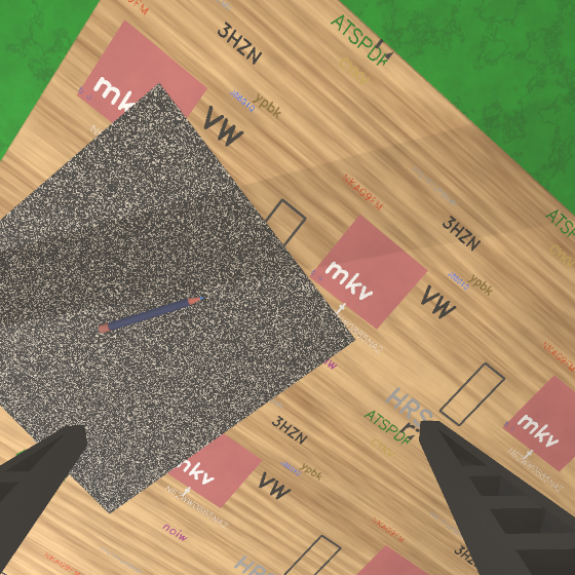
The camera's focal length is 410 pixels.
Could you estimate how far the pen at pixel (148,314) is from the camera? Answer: 40.4 cm
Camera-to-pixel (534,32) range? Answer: 99.6 cm
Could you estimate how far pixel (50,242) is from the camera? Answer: 39.6 cm
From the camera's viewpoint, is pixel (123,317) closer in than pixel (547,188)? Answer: yes
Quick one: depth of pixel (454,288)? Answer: 40.9 cm
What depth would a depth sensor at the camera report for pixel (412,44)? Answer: 99.9 cm
